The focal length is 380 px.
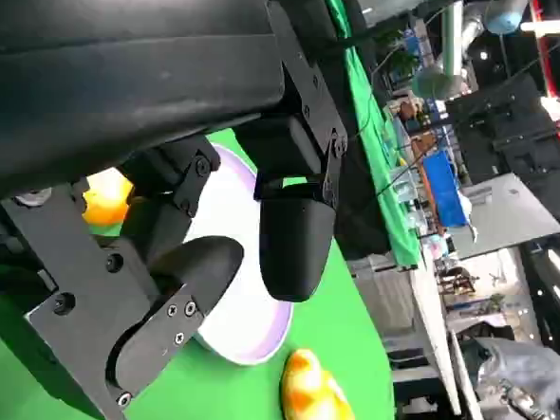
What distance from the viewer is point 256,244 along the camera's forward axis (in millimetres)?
407

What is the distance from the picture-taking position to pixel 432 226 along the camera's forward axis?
4.160ft

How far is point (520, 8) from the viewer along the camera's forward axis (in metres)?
1.526

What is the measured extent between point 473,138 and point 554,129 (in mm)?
458

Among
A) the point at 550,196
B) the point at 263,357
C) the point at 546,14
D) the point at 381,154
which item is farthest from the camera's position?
the point at 546,14

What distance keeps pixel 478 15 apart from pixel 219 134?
1718 millimetres

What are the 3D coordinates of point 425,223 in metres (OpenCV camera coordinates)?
(0.466, 0.043, 1.184)

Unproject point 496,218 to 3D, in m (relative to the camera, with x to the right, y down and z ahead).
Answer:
(0.899, 0.036, 1.514)

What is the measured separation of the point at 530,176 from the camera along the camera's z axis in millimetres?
2198

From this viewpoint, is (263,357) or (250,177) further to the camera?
(250,177)

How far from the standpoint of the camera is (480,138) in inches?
95.54

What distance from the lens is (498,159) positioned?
2335 mm

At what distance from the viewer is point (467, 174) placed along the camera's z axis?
95.63 inches

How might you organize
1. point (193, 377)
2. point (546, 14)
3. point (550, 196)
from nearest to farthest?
point (193, 377) < point (550, 196) < point (546, 14)

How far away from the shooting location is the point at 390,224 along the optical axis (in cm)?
112.3

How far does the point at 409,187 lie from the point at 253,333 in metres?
0.905

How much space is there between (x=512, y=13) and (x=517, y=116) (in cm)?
98.4

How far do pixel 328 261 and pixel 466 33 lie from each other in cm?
151.3

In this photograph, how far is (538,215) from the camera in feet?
4.683

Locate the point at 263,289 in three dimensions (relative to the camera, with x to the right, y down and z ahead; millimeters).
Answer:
(-17, 82, 387)

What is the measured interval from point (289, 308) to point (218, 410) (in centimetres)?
13.0

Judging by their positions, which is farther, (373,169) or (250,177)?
(373,169)

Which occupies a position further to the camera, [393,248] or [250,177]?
[393,248]
